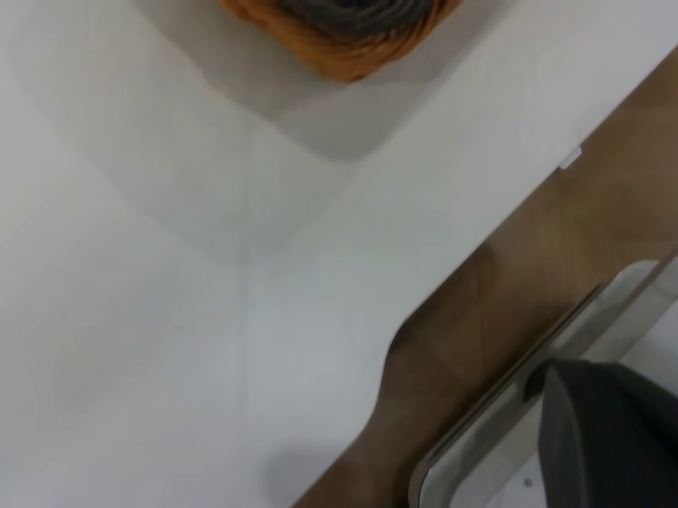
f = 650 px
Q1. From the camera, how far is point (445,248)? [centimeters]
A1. 39.3 cm

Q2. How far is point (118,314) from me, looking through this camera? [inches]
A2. 15.2 in

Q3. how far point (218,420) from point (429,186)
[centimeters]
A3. 18.7 cm

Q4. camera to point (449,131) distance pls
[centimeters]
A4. 40.3 cm

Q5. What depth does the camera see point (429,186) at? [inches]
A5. 15.6 in

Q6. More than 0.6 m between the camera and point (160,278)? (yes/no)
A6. no

